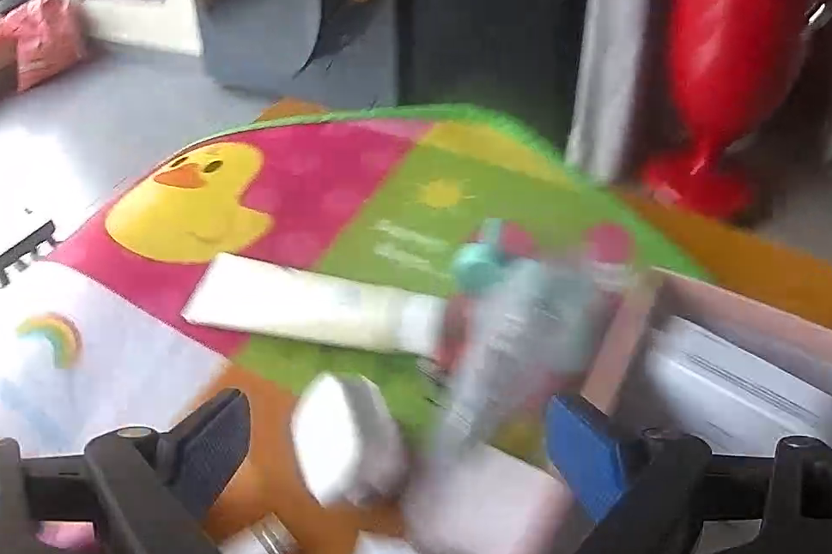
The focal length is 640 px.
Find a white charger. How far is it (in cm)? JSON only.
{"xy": [346, 446], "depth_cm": 22.5}
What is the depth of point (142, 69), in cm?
173.6
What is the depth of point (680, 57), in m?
1.005
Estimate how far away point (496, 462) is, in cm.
22.6
